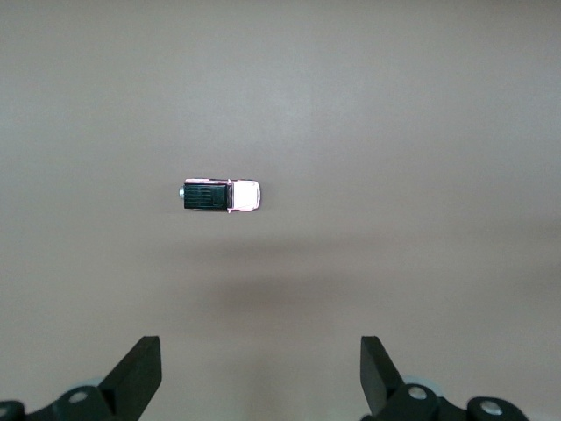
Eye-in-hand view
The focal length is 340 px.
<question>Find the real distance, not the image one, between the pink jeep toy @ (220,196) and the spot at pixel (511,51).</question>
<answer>54.7 cm.</answer>
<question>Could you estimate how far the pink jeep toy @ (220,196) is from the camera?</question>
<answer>55.1 cm.</answer>
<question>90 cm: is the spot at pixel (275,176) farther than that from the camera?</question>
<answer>No.</answer>
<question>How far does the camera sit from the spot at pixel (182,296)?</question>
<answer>62.6 cm.</answer>
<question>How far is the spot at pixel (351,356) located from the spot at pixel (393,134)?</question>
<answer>41.9 cm.</answer>
